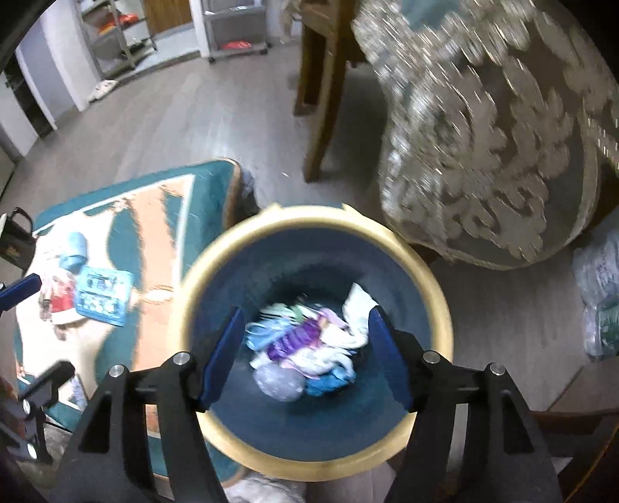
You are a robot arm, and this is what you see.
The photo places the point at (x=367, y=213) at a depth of 546 mm.
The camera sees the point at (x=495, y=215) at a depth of 112 mm.
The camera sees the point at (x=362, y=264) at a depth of 265 mm.
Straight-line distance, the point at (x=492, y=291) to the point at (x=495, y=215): 521 mm.
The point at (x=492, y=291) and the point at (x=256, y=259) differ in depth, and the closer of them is the point at (x=256, y=259).
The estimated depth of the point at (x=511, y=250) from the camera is 118 mm.
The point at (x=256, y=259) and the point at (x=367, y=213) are 369 mm apart.
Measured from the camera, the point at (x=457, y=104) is 88 mm away.
